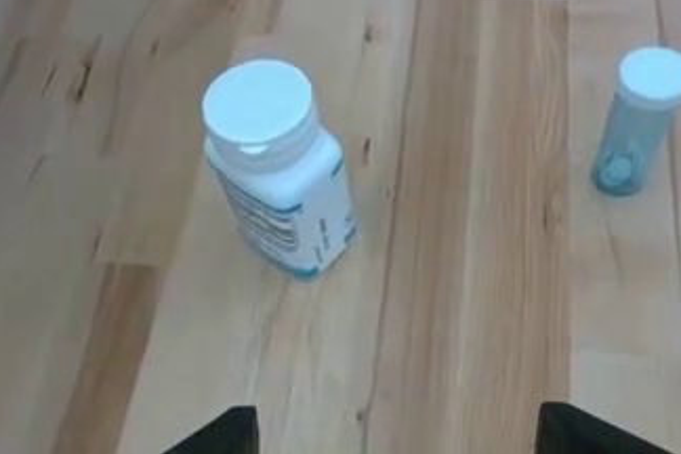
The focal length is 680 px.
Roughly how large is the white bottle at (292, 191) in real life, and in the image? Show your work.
Physical span: about 9.0 cm
Edges: (233, 66), (328, 268)
Apparent span = sqrt((328 - 233)^2 + (268 - 66)^2) = 223 px
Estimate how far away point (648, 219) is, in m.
0.291
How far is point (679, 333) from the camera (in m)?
0.266
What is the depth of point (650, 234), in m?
0.287
